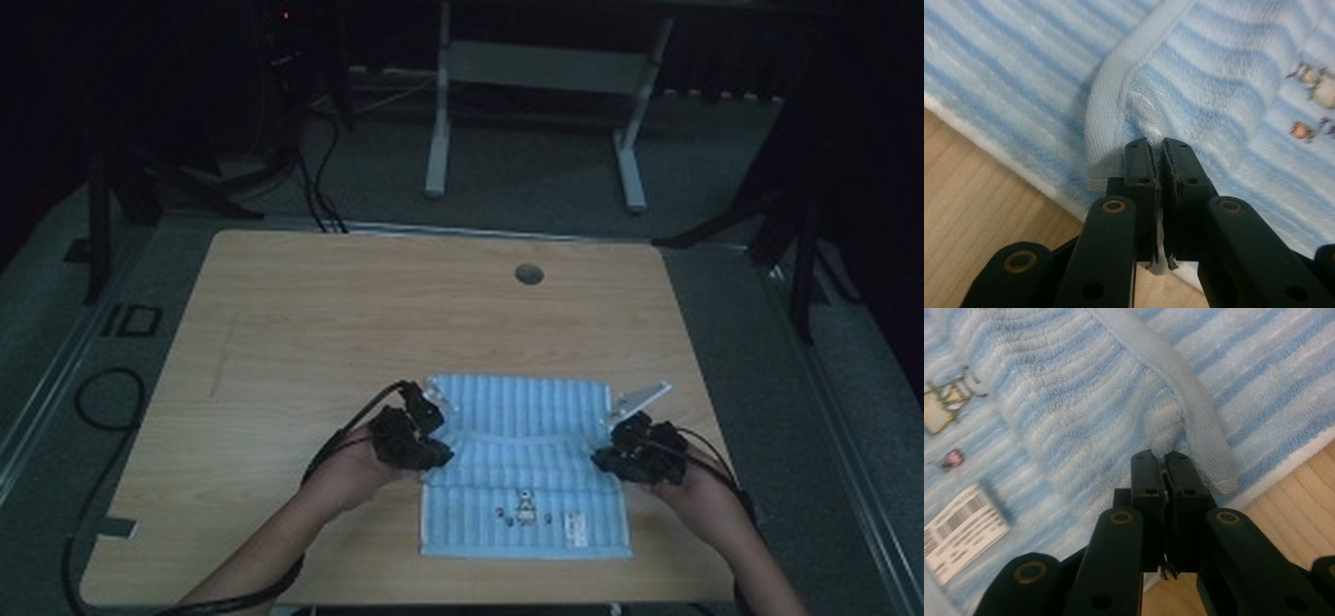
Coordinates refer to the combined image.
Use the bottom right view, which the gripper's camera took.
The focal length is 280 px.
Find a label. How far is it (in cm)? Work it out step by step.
Pixel: (961, 533)
Endpoints: (925, 561), (992, 505)
Size in pixels = √((992 - 925)² + (561 - 505)²) = 87 px
True size ≈ 3.4 cm
Distance from the camera = focal length · true size / size in pixels = 280 · 3.4 / 87 = 10.9 cm
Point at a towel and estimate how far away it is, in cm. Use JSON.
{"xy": [1053, 379], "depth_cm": 12.8}
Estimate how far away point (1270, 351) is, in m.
0.125
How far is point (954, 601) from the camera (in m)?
0.107
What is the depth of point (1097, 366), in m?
0.130
